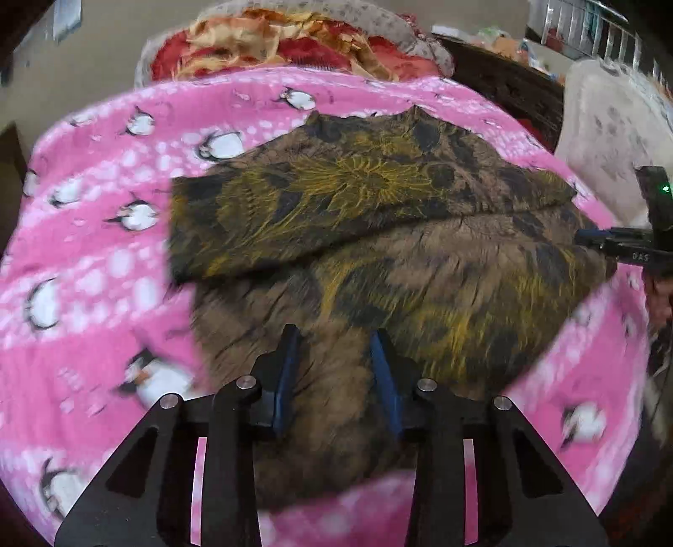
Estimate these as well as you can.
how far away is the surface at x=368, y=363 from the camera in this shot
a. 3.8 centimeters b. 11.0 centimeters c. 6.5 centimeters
b.
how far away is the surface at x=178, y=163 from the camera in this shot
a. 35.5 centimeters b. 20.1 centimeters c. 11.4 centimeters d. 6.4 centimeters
b.
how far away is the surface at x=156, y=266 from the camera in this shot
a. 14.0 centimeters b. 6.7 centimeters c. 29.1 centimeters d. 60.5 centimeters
a.
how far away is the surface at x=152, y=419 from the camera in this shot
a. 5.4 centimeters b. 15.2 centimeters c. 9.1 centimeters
a.
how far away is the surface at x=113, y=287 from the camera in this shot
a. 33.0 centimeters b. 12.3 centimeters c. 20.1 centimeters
b.
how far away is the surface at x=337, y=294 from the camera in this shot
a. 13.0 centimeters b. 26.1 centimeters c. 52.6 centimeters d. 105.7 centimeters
a.
